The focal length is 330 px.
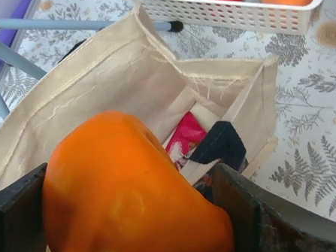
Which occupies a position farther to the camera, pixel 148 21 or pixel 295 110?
pixel 295 110

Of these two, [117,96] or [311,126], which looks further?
[311,126]

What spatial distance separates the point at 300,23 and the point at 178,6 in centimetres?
17.9

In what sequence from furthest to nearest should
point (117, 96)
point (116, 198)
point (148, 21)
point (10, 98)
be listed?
point (10, 98) > point (117, 96) > point (148, 21) > point (116, 198)

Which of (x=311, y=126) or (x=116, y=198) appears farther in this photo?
(x=311, y=126)

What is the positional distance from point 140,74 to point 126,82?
0.058ft

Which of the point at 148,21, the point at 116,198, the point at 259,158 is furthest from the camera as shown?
the point at 259,158

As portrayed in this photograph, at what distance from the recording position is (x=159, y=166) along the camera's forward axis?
112mm

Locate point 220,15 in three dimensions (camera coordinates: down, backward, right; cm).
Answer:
(-16.8, -50.6, 7.9)

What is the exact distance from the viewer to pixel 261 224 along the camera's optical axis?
0.09 m

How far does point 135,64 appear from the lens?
341 millimetres

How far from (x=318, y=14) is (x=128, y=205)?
1.636 feet

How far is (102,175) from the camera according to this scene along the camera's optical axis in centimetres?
10.9

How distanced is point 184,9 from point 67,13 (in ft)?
0.97

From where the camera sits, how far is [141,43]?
321mm

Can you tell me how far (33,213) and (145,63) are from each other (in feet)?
0.85

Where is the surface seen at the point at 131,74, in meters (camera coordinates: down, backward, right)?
(-0.055, -0.352, -0.041)

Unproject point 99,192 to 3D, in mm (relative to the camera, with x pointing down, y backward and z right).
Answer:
(22, -107, -23)

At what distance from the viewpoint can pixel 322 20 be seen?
0.50 metres

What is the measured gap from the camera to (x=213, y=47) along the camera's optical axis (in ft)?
1.78

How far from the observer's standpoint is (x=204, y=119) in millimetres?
505

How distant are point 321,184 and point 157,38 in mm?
292

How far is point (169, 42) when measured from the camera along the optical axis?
572 mm
